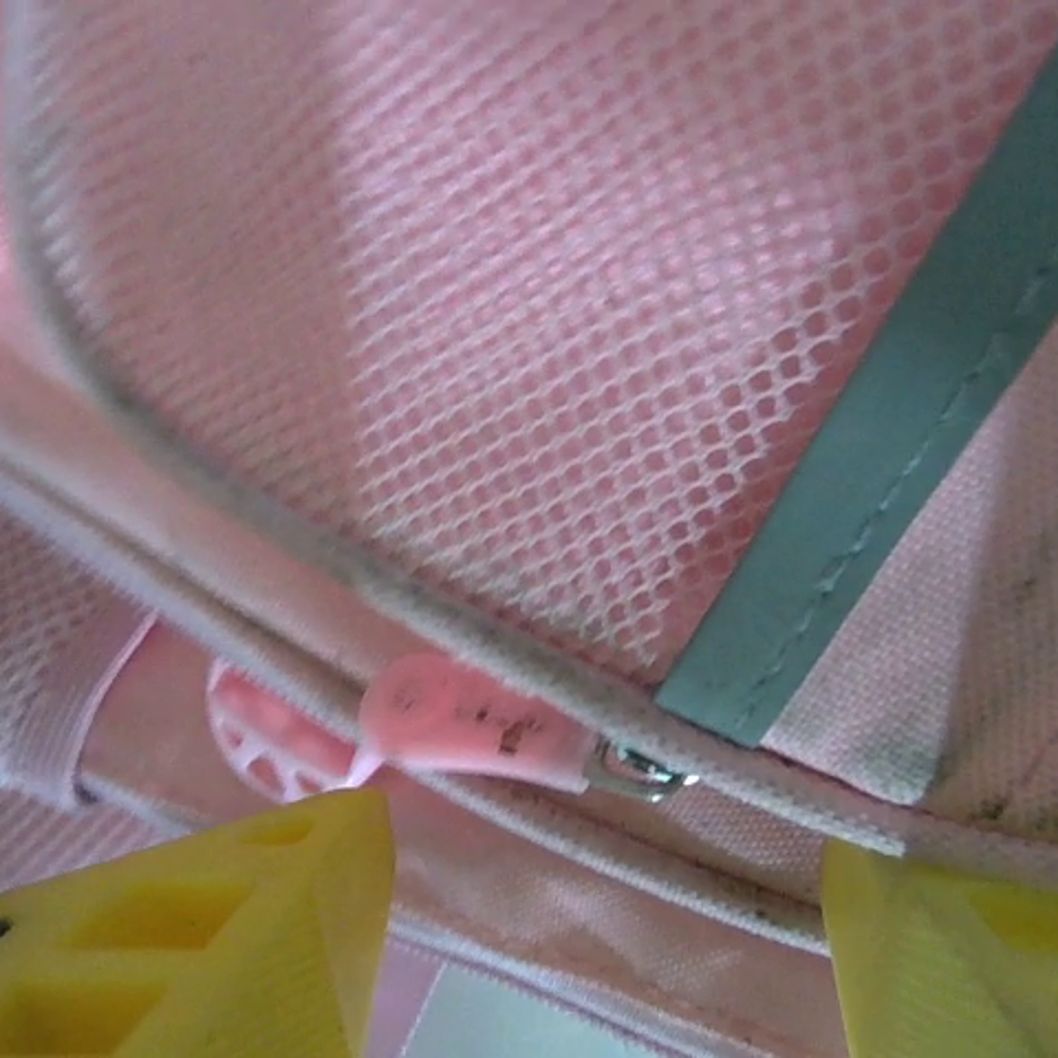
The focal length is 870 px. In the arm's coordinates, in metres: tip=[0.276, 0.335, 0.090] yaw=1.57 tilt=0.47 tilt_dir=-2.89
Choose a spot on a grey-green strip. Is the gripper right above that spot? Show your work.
Grey-green strip: at (933, 408)
Spot straight below the gripper: (609, 838)
Error right in the picture ≈ 0.029 m
Error up in the picture ≈ 0.044 m
Picture right, in the arm's axes = (cos(yaw), sin(yaw)) = (cos(1.57), sin(1.57)) = (0.001, 1.000)
Picture up, in the arm's axes = (-sin(yaw), cos(yaw)) = (-1.000, 0.001)
Move = error right × picture right + error up × picture up = 0.029 × (0.001, 1.000) + 0.044 × (-1.000, 0.001) = (-0.044, 0.029) m
New position = tip + move = (0.276, 0.335) + (-0.044, 0.029) = (0.232, 0.364) m
Distance to move = √((-0.044)² + 0.029²) = 0.053 m
Lined up (within 0.02 m)? 0.053 ≥ 0.02, so no
